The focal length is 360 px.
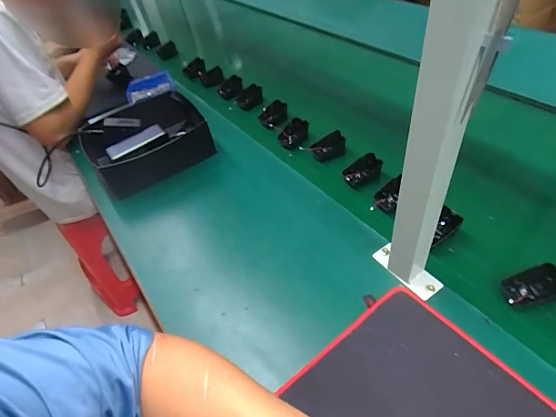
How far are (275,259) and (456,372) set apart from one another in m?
0.290

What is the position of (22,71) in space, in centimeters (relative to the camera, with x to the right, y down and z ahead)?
(-46.0, -24.6, 65.0)

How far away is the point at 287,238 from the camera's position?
62.1 cm

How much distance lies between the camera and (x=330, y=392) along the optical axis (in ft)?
1.438

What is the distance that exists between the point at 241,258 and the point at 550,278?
425mm

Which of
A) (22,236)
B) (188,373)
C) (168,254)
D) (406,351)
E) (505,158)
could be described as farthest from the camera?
(22,236)

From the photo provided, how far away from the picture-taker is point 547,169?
0.760 meters

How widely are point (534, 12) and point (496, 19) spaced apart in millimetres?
1572

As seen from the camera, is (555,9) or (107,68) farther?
(555,9)

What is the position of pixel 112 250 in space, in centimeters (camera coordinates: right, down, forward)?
(-63.2, 16.0, 137.7)

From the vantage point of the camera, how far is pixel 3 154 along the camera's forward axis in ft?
2.490

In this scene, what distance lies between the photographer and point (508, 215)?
842mm

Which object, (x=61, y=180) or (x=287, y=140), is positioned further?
(x=61, y=180)

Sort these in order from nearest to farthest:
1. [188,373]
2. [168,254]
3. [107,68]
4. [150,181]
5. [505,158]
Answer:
[188,373]
[168,254]
[150,181]
[505,158]
[107,68]

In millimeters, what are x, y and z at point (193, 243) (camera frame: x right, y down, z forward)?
(-145, 59, 622)

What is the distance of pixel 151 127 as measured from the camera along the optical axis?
0.720m

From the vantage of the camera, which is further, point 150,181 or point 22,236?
point 22,236

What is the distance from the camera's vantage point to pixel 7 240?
138.6 cm

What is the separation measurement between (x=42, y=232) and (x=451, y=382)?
4.674ft

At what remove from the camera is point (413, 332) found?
1.530 feet

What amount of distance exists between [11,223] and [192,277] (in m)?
1.187

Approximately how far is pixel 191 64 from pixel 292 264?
2.161 ft

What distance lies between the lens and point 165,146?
0.672 m
